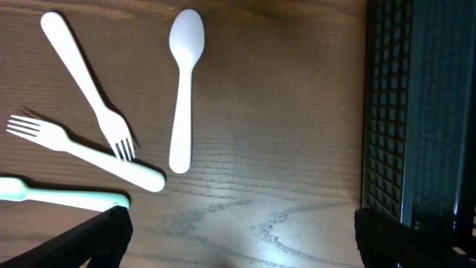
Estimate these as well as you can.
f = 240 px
- Longest side of the pale handle at pixel (181, 141) — how long? No need to be exact. Answer in a sentence.
- The length of the pale handle at pixel (181, 141) is about 10 cm.
- Let me know the depth of the white fork at pixel (47, 134). No need to be exact. Answer in a sentence.
- The distance from the camera to the white fork at pixel (47, 134) comes out to 24 cm.
- How far is the white fork at pixel (47, 134) from the spoon at pixel (98, 201)? No need to be exact. Answer in a sentence.
- Measured point to point, the white fork at pixel (47, 134) and the spoon at pixel (98, 201) are 9 cm apart.
- The pale handle at pixel (181, 141): how wide? No need to be exact. Answer in a sentence.
- The estimated width of the pale handle at pixel (181, 141) is 2 cm.
